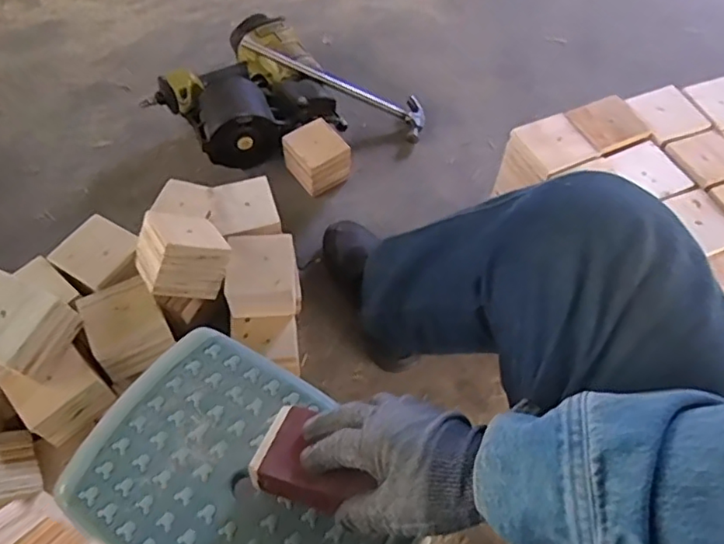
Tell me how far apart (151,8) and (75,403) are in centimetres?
99.4

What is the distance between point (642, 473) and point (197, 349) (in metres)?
0.42

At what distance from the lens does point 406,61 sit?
127.8cm

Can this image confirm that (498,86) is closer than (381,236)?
No

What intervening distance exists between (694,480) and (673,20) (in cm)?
139.3

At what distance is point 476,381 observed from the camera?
2.948 feet

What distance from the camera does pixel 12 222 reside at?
1.05 m

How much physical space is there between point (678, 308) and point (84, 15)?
1.39 metres

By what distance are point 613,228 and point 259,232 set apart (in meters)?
0.54

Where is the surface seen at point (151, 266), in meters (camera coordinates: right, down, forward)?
(-0.278, -0.008, 0.774)

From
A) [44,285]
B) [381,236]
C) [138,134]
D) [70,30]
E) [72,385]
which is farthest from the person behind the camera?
[70,30]

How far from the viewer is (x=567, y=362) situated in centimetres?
44.1

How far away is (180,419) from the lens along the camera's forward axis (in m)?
0.56

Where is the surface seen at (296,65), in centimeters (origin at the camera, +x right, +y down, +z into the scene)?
(-12.3, -38.7, 109.8)

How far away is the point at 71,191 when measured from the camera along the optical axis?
42.99 inches

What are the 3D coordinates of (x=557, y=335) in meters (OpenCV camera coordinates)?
(0.151, 0.049, 0.451)

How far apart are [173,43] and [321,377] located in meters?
0.84

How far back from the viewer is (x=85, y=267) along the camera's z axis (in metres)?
0.81

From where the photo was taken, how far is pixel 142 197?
1100 millimetres

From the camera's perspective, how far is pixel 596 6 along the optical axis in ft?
4.59

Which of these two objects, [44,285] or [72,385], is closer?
[72,385]

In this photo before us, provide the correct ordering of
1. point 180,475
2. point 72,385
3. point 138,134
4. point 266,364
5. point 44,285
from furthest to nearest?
point 138,134, point 44,285, point 72,385, point 266,364, point 180,475

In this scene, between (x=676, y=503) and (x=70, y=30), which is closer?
(x=676, y=503)
